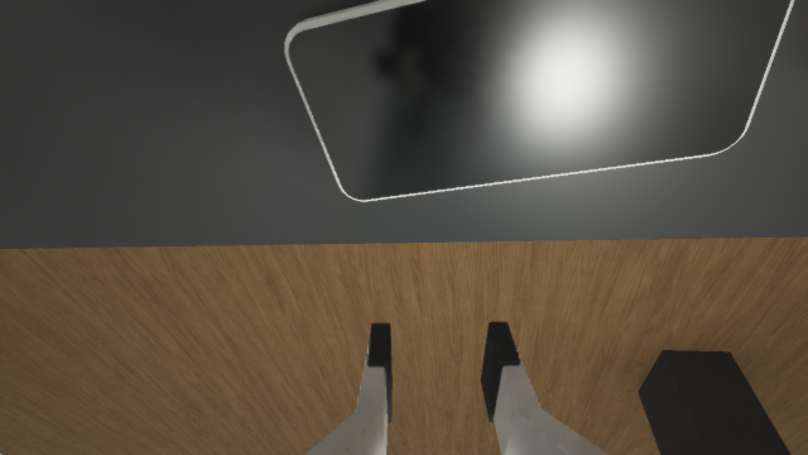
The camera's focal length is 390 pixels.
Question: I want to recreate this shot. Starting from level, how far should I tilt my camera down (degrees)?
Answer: 48 deg

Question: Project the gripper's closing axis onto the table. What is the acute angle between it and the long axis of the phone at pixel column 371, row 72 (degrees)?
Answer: 13 deg

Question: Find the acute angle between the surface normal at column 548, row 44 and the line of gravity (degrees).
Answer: 0 deg

